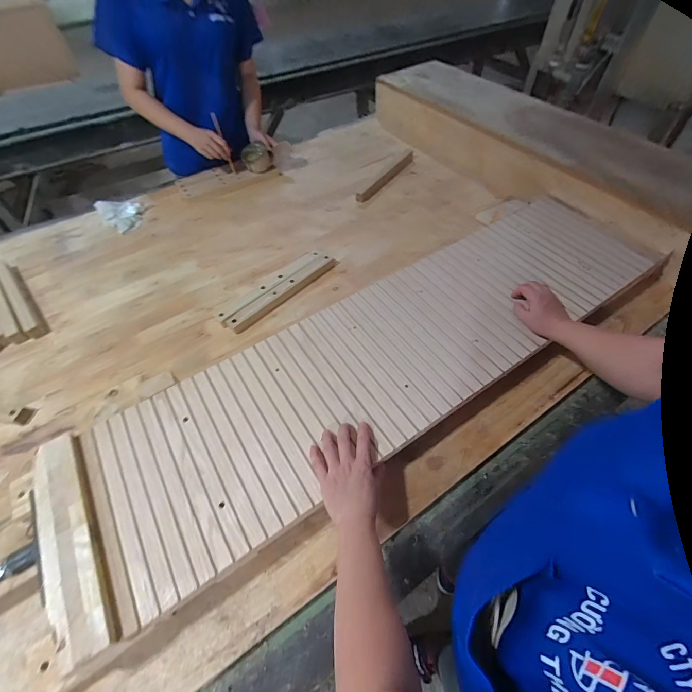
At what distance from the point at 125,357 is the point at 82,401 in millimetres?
114

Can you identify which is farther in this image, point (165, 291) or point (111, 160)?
point (111, 160)

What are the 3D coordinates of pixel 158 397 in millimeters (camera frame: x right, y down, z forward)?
(-332, 91, 613)

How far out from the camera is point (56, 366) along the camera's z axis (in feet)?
2.448

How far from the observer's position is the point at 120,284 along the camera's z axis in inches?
34.49

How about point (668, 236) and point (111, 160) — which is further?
point (111, 160)

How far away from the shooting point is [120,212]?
1.029 metres

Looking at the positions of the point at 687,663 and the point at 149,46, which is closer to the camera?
the point at 687,663

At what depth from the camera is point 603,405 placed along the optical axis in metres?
0.681

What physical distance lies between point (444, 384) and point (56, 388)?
0.775 m

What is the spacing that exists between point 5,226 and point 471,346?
7.724 feet

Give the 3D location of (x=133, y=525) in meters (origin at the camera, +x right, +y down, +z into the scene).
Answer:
(-0.301, 0.254, 0.491)

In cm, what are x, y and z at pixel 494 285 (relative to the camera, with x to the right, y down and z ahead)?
(32.6, -13.3, 76.4)

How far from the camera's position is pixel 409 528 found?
22.08 inches

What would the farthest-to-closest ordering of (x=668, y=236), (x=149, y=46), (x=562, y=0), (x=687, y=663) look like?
(x=562, y=0) > (x=149, y=46) > (x=668, y=236) > (x=687, y=663)

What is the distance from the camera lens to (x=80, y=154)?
183.0 cm

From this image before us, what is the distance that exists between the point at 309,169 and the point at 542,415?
104.7 centimetres

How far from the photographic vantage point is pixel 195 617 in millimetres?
489

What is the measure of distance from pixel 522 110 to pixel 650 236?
1.740ft

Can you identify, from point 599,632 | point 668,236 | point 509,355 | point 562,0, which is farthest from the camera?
point 562,0

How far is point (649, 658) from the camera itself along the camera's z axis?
145 millimetres

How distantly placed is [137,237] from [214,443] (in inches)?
29.14

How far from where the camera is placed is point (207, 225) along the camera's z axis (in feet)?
3.333
